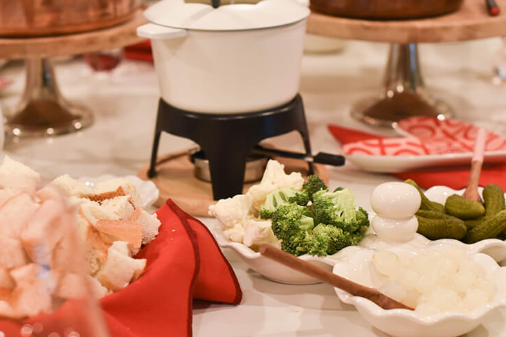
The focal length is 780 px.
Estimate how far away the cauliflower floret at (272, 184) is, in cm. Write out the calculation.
Edges: (250, 202), (302, 174)
True span parallel to the image plane ≈ 7.3 cm
Apparent span = √((302 − 250)² + (202 − 174)²) = 59 px
Distance = focal length × true span ÷ apparent span = 780 × 7.3 ÷ 59 = 96.5 cm
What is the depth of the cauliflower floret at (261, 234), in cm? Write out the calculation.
Edges: (242, 241), (280, 241)
True span parallel to the image plane ≈ 4.4 cm
Apparent span = 280 − 242 = 38 px
Distance = focal length × true span ÷ apparent span = 780 × 4.4 ÷ 38 = 90.3 cm
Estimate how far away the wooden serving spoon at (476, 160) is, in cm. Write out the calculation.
Edges: (479, 128), (473, 201)
True span parallel to the image plane ≈ 10.3 cm
Apparent span = √((479 − 473)² + (201 − 128)²) = 73 px
Distance = focal length × true span ÷ apparent span = 780 × 10.3 ÷ 73 = 110.1 cm
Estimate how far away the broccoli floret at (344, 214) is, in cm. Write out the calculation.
Edges: (312, 200), (368, 219)
True span parallel to the image plane ≈ 7.1 cm
Apparent span = √((368 − 312)² + (219 − 200)²) = 59 px
Distance = focal length × true span ÷ apparent span = 780 × 7.1 ÷ 59 = 93.9 cm
